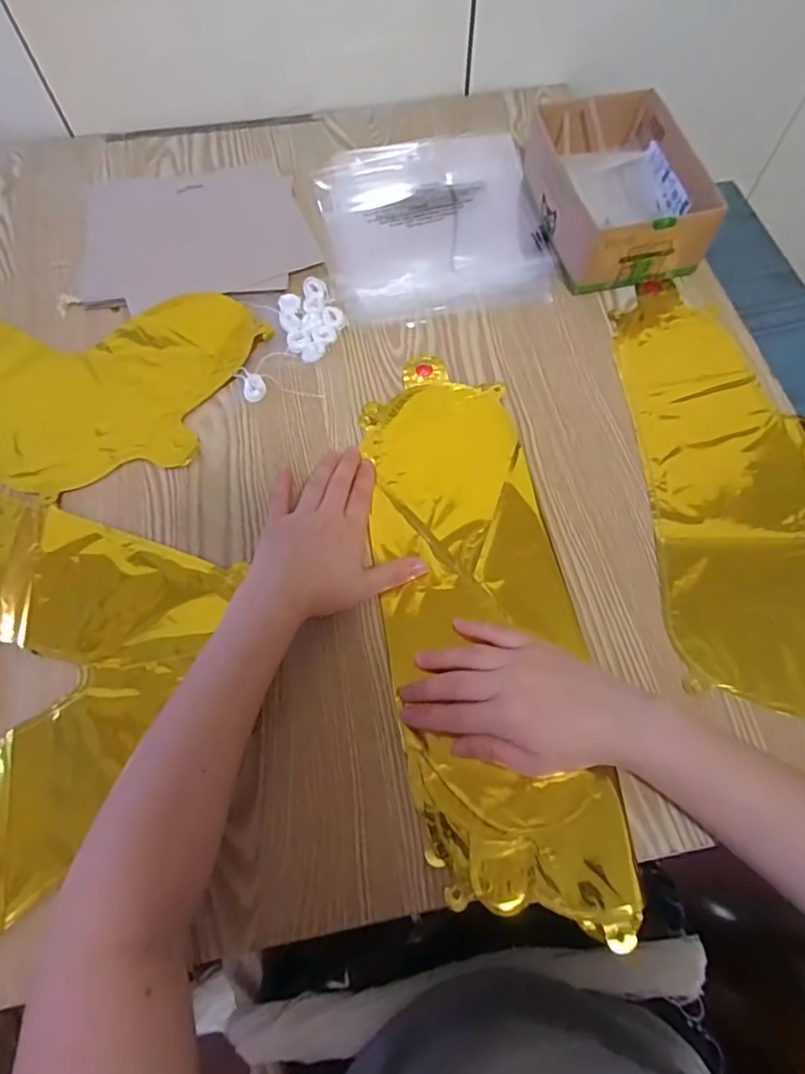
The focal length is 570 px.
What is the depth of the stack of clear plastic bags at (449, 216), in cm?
58.9
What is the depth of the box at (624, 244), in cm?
55.0
